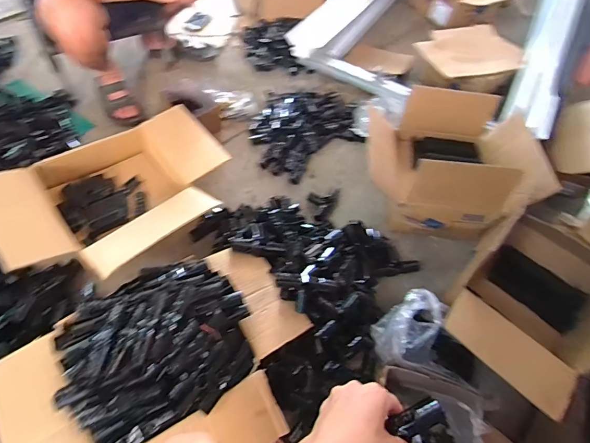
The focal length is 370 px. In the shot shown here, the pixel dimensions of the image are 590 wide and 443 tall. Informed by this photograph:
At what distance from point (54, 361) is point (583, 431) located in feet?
3.723

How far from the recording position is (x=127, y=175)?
1.050 m

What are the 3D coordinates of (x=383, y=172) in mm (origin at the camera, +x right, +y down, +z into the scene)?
(252, -140, 1080)

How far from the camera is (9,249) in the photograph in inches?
29.21

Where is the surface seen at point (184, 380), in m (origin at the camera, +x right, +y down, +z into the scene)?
(-0.197, 0.282, 0.638)

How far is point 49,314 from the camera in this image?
2.570ft

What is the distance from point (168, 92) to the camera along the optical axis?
4.042ft

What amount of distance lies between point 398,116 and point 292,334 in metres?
0.865

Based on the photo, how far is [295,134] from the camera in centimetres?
125.6

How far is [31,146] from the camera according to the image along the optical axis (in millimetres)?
1057

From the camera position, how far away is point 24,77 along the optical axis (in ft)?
4.195

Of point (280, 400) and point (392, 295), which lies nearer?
point (280, 400)

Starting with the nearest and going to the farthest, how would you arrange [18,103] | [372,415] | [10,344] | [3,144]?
[372,415] < [10,344] < [3,144] < [18,103]

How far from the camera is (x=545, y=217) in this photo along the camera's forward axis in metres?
1.223

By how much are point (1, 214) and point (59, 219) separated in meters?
0.107

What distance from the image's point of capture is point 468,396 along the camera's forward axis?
765 mm

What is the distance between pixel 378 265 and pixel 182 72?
1.088 meters

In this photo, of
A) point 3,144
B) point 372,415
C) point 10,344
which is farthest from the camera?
point 3,144

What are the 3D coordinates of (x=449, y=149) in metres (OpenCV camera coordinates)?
(0.488, -0.227, 1.203)

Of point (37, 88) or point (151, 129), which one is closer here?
point (151, 129)

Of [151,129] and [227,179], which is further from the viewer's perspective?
[227,179]

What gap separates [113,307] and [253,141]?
0.759 metres

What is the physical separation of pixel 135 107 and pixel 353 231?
2.876ft
